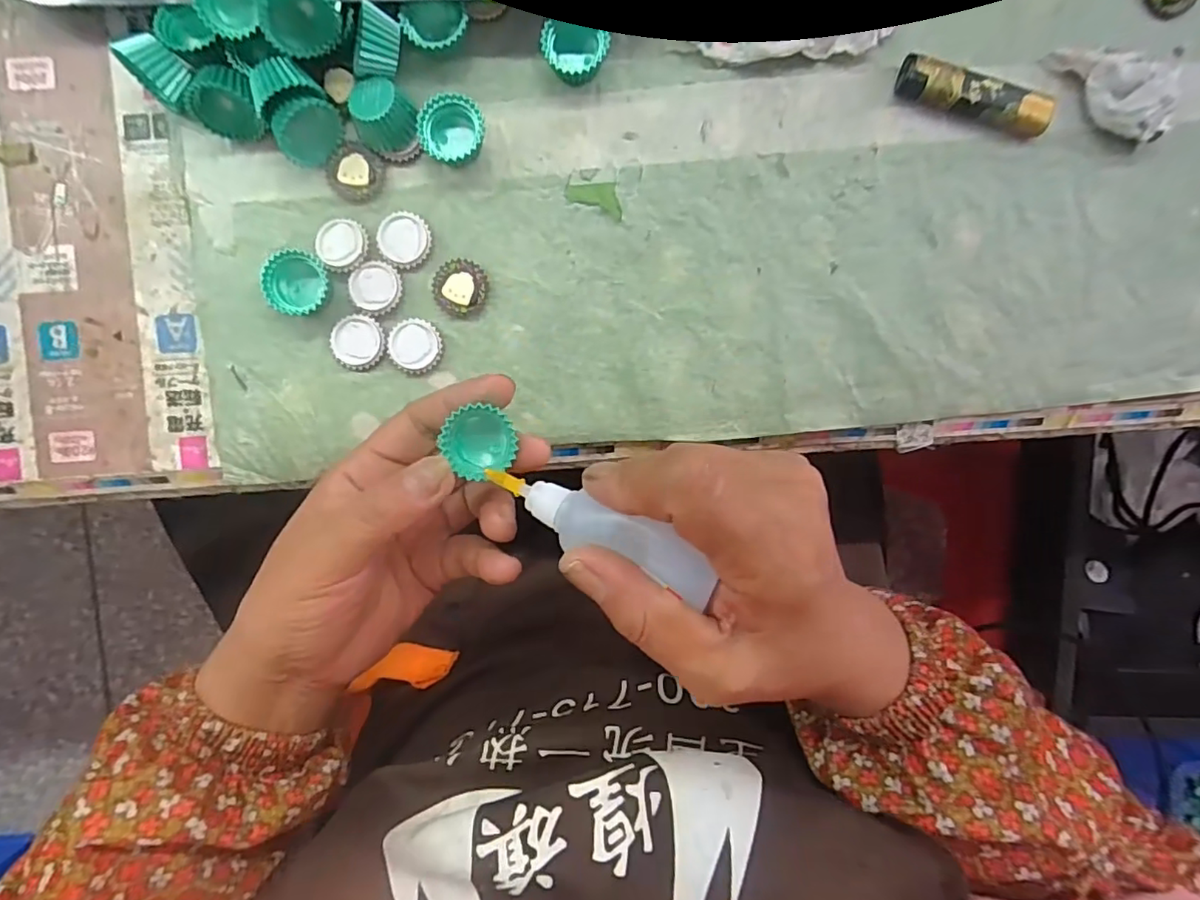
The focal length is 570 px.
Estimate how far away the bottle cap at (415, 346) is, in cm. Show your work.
Edge pixels: (386, 346), (444, 346)
True size ≈ 3.0 cm
Size in the image = 444 − 386 = 58 px
Distance = focal length × true size ÷ size in the image = 570 × 3.0 ÷ 58 = 29.5 cm
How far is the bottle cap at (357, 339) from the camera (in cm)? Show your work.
Edge pixels: (357, 314), (357, 371)
True size ≈ 3.0 cm
Size in the image = 371 − 314 = 57 px
Distance = focal length × true size ÷ size in the image = 570 × 3.0 ÷ 57 = 30.0 cm
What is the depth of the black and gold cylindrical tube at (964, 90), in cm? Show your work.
Edge pixels: (898, 72), (1051, 122)
True size ≈ 8.3 cm
Size in the image = √((1051 − 898)² + (122 − 72)²) = 161 px
Distance = focal length × true size ÷ size in the image = 570 × 8.3 ÷ 161 = 29.4 cm
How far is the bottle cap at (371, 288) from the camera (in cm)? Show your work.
Edge pixels: (374, 260), (374, 316)
True size ≈ 2.9 cm
Size in the image = 316 − 260 = 56 px
Distance = focal length × true size ÷ size in the image = 570 × 2.9 ÷ 56 = 29.5 cm
